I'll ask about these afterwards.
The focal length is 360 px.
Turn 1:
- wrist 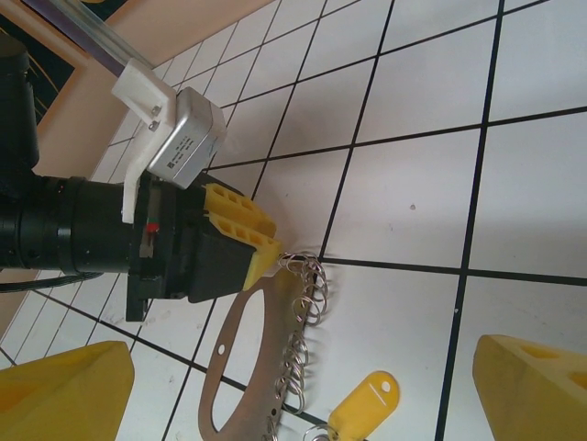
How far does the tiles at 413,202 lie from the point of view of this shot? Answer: 9.4 inches
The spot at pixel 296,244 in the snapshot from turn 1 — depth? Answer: 11.3 inches
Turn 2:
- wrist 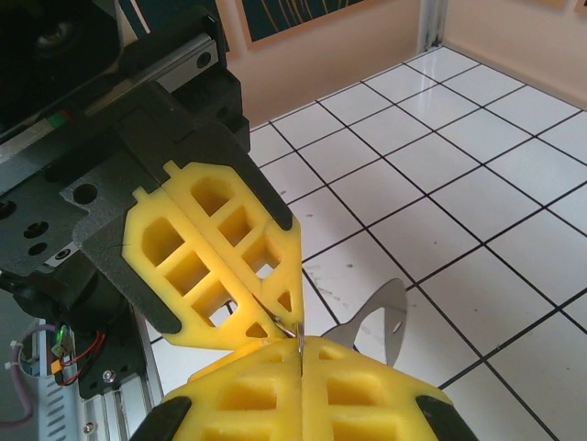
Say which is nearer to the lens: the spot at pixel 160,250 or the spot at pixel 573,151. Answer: The spot at pixel 160,250
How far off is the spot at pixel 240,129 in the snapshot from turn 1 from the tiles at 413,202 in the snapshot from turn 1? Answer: 10.0 inches
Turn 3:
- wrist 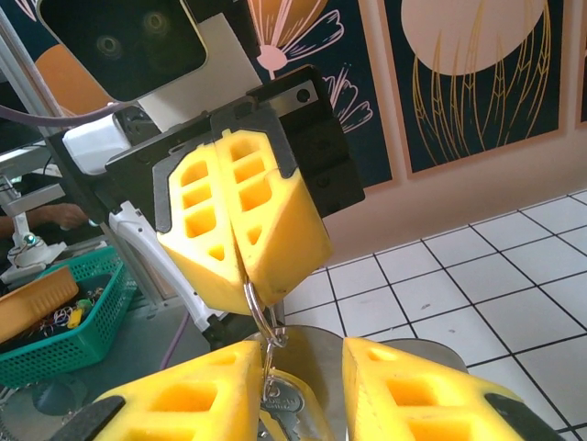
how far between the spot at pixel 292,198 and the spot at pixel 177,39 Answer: 3.0 inches
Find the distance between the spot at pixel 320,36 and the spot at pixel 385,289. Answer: 18.1 inches
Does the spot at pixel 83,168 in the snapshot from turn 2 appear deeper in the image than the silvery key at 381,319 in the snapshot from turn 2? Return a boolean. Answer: False
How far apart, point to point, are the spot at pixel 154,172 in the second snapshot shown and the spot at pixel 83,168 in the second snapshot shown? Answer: 0.9 inches
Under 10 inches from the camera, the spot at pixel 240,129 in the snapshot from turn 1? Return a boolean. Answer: False
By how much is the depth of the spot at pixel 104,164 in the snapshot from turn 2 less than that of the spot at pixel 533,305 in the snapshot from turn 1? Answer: 2.9 inches
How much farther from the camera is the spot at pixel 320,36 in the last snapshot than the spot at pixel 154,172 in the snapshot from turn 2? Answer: 21.0 inches
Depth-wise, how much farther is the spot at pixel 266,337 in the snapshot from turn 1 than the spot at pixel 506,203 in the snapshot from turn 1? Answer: 2.4 inches
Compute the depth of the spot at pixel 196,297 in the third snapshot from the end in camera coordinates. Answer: 9.2 inches
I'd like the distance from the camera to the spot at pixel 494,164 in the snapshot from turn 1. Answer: 8.5 inches
